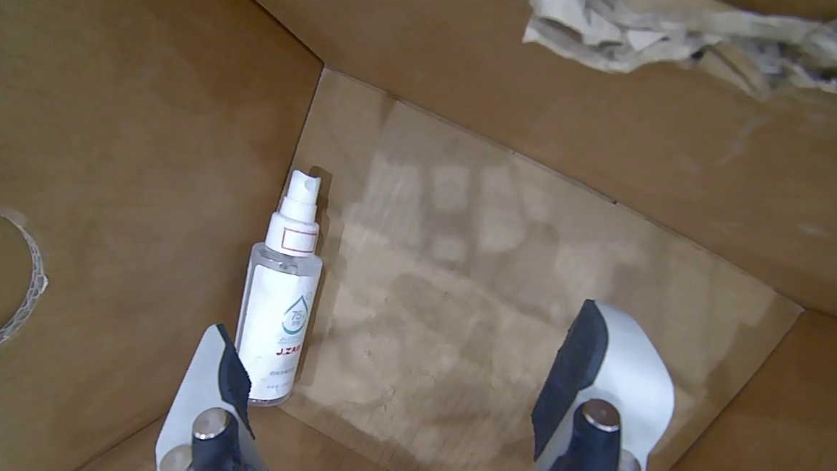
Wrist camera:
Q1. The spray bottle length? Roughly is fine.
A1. roughly 141 millimeters

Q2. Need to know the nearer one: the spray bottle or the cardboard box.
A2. the cardboard box

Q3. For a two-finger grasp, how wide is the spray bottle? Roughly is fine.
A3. roughly 40 millimeters

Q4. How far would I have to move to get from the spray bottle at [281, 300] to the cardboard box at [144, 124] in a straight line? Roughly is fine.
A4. roughly 103 millimeters

